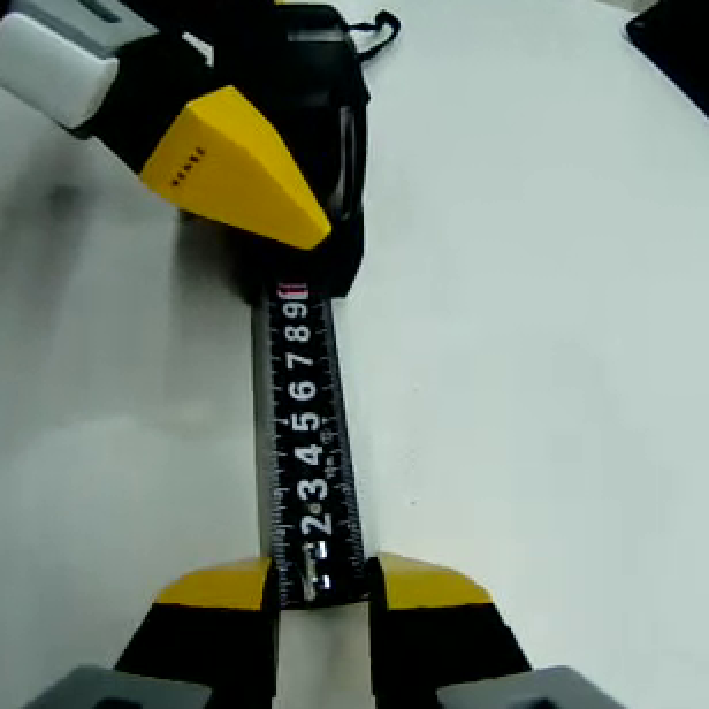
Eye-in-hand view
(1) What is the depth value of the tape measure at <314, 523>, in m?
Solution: about 0.117 metres
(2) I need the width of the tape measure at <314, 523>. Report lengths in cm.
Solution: about 2.4 centimetres
